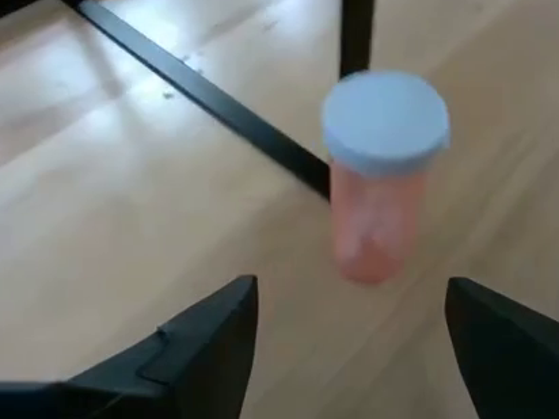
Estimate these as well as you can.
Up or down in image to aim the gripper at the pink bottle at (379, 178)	up
